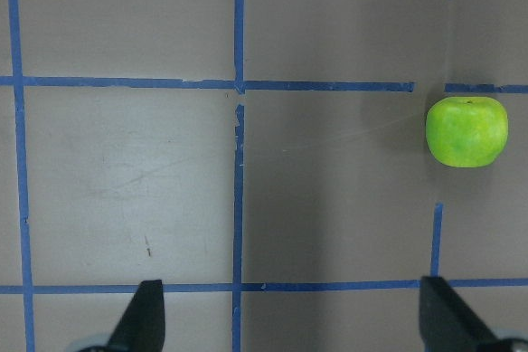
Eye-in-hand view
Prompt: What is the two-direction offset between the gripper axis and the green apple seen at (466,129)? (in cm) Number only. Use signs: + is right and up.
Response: [+19.4, +3.5]

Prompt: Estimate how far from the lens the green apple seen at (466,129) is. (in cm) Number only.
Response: 41.6

